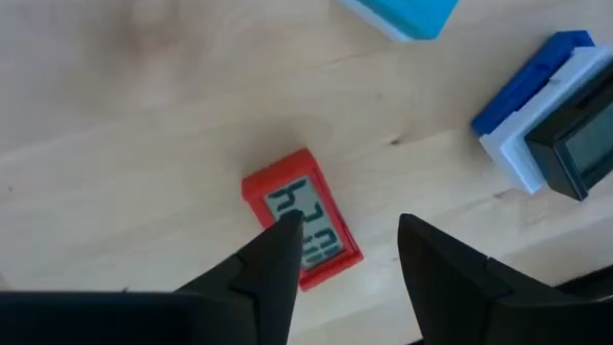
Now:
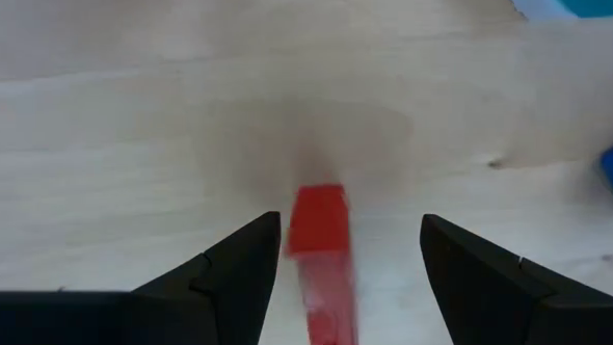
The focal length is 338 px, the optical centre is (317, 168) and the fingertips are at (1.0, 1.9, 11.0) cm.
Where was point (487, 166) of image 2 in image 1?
[391, 144]
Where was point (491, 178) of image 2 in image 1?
[396, 152]
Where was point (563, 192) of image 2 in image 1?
[451, 154]
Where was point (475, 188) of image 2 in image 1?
[387, 161]
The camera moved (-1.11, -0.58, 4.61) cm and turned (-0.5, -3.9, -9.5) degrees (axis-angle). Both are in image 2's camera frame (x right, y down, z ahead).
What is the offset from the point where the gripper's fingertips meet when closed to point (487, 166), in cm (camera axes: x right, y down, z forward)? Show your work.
Match in image 1: (391, 144)
Lens distortion: small
Without the rotation = (391, 144) rotated by (0.5, 3.9, 9.5) degrees = (419, 155)
Shift in x = 419 - 487 = -68 px
Pixels from centre = 419 - 317 = 102 px
Depth = (focal length * move right - pixels from centre * move ahead) / shift = (338 * (-1.11) - 102 * 4.61) / (-68) = (-375.18 - 470.22) / (-68) = -845.4 / (-68) = 12.4 cm
Right of the camera = (x - centre x) * depth / focal length = (487 - 317) * 12.4 / 338 = 6.2 cm
Down from the camera = (y - centre y) * depth / focal length = (166 - 168) * 12.4 / 338 = -0.1 cm
Offset = (right, down, depth) - fingertips = (6.2, -0.1, 12.4) - (1.0, 1.9, 11.0) = (5.2, -2.0, 1.4) cm
Would the fingertips close on that exact spot? no
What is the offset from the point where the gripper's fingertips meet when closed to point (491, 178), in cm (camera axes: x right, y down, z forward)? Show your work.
Match in image 1: (396, 152)
Lens distortion: small
Without the rotation = (396, 152) rotated by (0.5, 3.9, 9.5) degrees = (422, 164)
Shift in x = 422 - 491 = -69 px
Pixels from centre = 422 - 317 = 105 px
Depth = (focal length * move right - pixels from centre * move ahead) / shift = (338 * (-1.11) - 105 * 4.61) / (-69) = (-375.18 - 484.05) / (-69) = -859.23 / (-69) = 12.5 cm
Right of the camera = (x - centre x) * depth / focal length = (491 - 317) * 12.5 / 338 = 6.4 cm
Down from the camera = (y - centre y) * depth / focal length = (178 - 168) * 12.5 / 338 = 0.4 cm
Offset = (right, down, depth) - fingertips = (6.4, 0.4, 12.5) - (1.0, 1.9, 11.0) = (5.4, -1.5, 1.5) cm
Would the fingertips close on that exact spot? no
